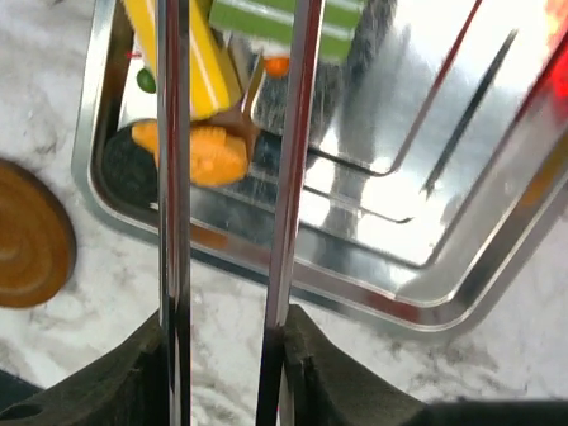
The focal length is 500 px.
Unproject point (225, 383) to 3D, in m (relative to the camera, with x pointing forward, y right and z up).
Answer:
(0.356, -0.043, -0.125)

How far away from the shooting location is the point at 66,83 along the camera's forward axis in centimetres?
27.6

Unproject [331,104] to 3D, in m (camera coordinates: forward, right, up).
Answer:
(0.266, 0.024, 0.056)

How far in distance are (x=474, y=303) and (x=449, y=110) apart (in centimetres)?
11.3

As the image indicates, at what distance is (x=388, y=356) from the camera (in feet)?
1.082

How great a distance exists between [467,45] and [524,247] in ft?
0.365

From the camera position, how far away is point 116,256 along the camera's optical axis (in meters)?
0.321

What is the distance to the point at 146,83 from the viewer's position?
256 millimetres

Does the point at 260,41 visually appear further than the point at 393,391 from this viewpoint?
Yes

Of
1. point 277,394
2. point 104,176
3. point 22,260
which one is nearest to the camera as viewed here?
point 277,394

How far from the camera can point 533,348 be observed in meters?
0.314

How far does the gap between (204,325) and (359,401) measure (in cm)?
27.4

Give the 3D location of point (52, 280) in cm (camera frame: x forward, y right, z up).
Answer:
(32.0, -15.4, -4.5)

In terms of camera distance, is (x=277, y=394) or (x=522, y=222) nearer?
(x=277, y=394)

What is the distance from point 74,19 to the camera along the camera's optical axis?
0.261m

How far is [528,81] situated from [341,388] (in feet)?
0.727

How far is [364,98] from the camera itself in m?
0.263

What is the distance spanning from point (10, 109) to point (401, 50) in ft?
0.722

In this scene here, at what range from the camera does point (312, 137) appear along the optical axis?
0.274m

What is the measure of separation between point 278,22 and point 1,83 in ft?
0.552

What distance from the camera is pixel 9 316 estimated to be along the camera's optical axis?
1.159ft

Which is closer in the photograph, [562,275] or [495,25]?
[495,25]

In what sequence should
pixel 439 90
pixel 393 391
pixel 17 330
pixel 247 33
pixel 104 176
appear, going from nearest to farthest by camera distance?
pixel 393 391
pixel 247 33
pixel 439 90
pixel 104 176
pixel 17 330
